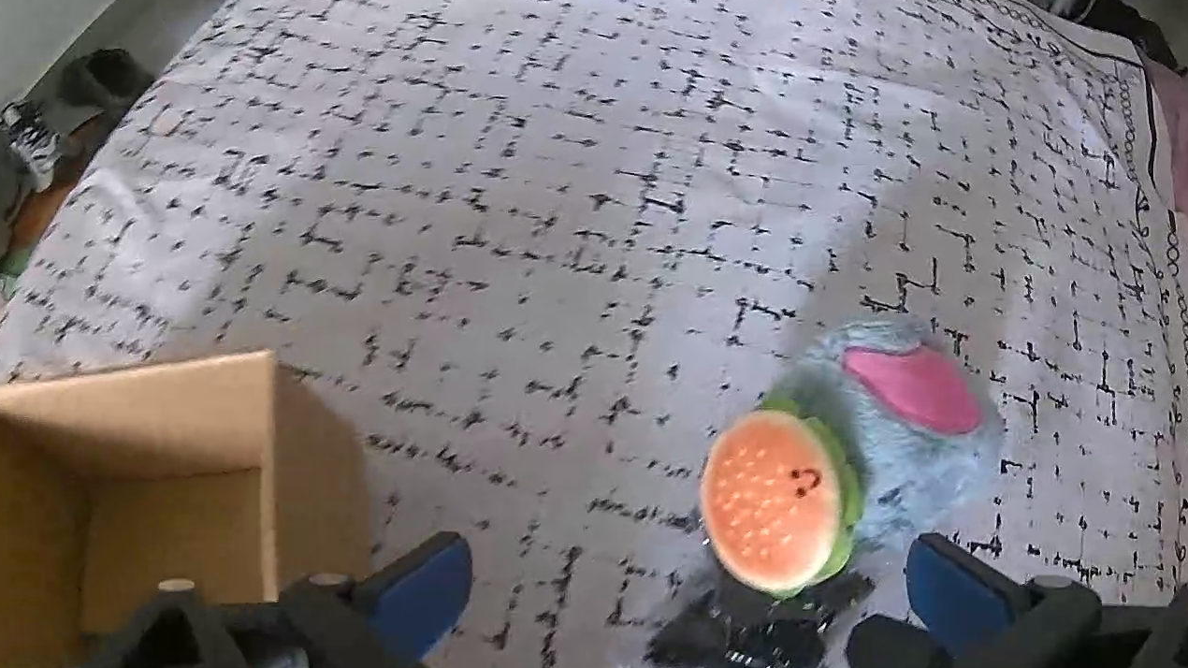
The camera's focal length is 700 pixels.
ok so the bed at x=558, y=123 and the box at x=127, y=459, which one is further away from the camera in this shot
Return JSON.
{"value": "bed"}
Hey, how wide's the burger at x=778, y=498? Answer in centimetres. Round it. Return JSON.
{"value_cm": 5}
